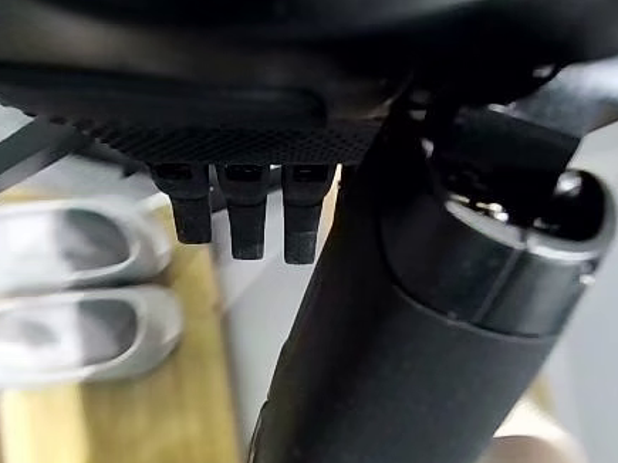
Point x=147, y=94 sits 2.3 inches from the camera.
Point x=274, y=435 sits 3.5 inches from the camera.
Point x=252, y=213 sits 5.9 inches from the camera.
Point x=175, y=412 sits 20.1 inches from the camera.
